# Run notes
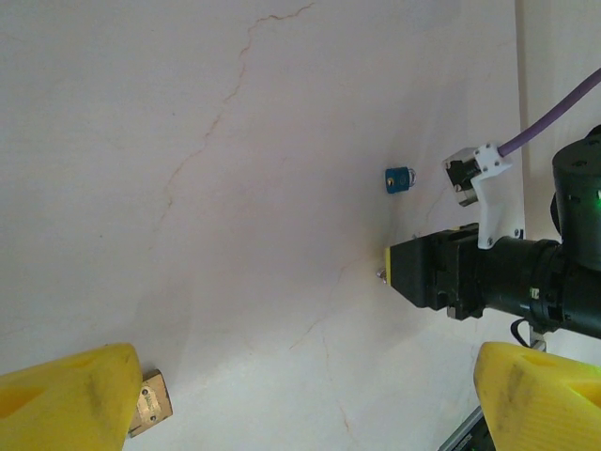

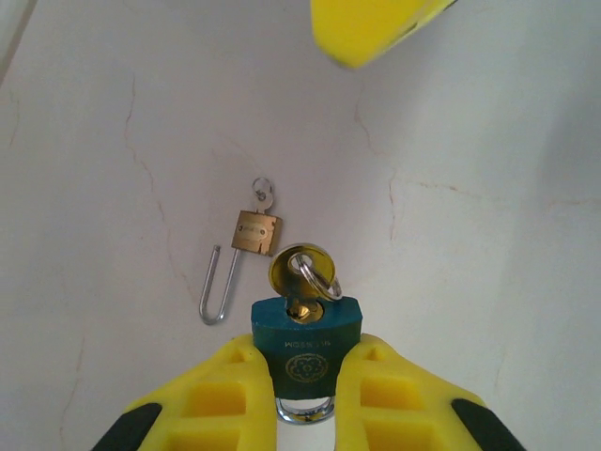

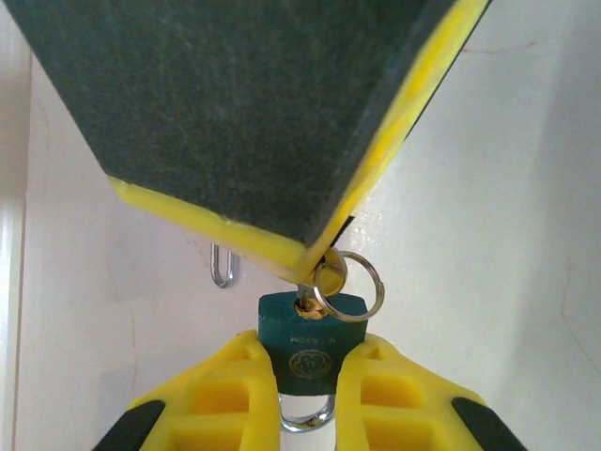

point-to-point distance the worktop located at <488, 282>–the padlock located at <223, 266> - 14.9 cm
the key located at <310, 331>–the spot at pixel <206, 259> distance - 17.2 cm
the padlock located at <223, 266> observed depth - 22.8 cm
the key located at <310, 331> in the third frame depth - 7.9 cm
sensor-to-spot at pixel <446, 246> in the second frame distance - 20.1 cm
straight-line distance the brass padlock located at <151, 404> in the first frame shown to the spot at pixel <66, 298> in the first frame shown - 7.9 cm
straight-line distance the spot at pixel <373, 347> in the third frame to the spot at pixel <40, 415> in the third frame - 52.3 cm
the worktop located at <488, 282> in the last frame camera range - 13.6 cm
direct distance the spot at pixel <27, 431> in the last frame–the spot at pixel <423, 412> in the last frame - 59.4 cm
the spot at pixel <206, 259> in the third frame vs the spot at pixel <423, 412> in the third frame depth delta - 17.9 cm
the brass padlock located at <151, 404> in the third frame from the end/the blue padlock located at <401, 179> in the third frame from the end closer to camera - The brass padlock
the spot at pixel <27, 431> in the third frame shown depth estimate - 46.5 cm
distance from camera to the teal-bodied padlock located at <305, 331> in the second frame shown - 8.1 cm
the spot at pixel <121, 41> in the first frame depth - 20.9 cm
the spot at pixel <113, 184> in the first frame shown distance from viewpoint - 21.0 cm
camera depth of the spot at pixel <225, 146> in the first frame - 25.3 cm
